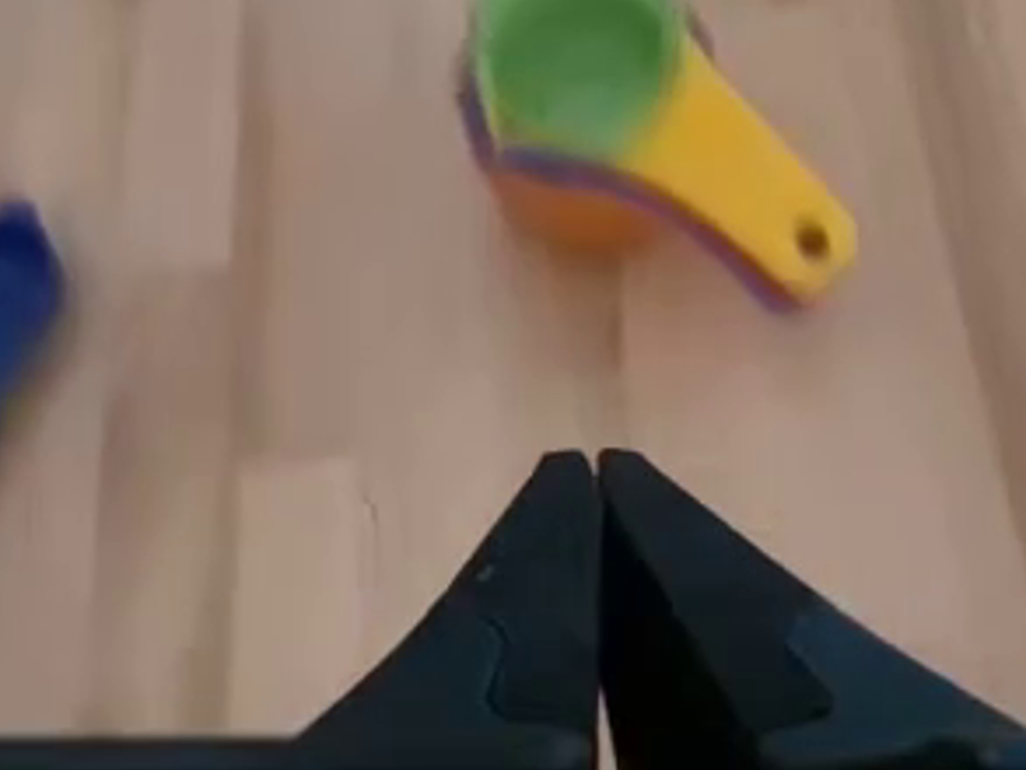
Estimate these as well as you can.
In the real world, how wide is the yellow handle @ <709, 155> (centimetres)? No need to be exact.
3

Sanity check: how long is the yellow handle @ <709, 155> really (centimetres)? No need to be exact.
7

